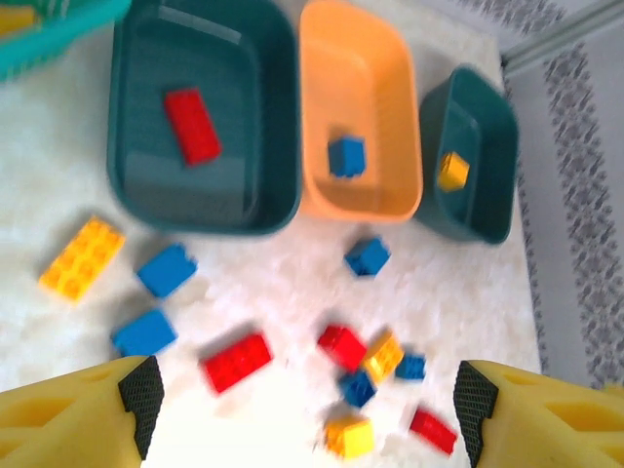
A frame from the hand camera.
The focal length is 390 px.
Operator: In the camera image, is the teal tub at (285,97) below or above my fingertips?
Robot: Above
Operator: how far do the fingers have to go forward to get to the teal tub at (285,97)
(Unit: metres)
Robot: Approximately 0.340 metres
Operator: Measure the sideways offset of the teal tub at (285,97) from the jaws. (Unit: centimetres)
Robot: Left by 2.4 centimetres
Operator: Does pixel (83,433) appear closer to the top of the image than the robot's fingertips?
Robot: No
